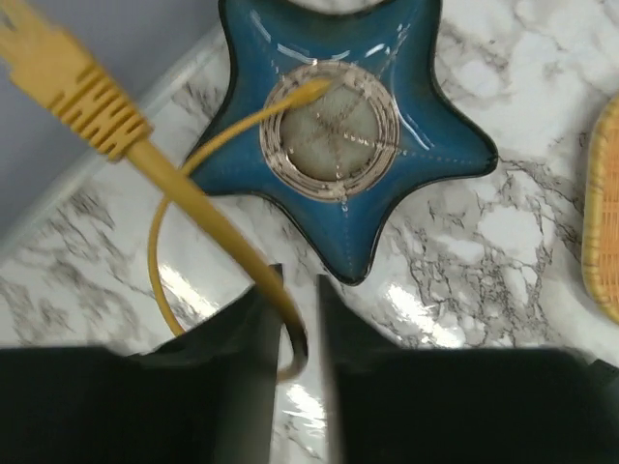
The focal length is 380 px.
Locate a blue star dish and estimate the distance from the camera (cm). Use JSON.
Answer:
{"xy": [348, 135], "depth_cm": 28.3}

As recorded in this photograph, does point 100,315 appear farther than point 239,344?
Yes

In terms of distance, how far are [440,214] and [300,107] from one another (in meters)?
0.14

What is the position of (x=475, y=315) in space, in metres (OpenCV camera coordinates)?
(0.132, 0.064, 0.305)

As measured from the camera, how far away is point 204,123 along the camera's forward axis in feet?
0.96

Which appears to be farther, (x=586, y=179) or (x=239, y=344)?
(x=586, y=179)

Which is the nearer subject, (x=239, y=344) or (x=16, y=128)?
(x=239, y=344)

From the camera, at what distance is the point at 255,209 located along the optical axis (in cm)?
29.5

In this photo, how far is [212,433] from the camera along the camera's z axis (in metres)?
0.07

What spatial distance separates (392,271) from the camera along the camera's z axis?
30.1 cm

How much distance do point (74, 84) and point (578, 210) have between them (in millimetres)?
348

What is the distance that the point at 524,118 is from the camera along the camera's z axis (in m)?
0.30

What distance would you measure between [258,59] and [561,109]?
0.24m

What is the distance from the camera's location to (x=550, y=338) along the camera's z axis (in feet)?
1.01

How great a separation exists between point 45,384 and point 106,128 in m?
0.07

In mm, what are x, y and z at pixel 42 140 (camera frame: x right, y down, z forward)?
(-190, -67, 263)

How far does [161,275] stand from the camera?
0.29m

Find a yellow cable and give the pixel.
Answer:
(204, 209)

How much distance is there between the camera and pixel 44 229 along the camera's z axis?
290 mm
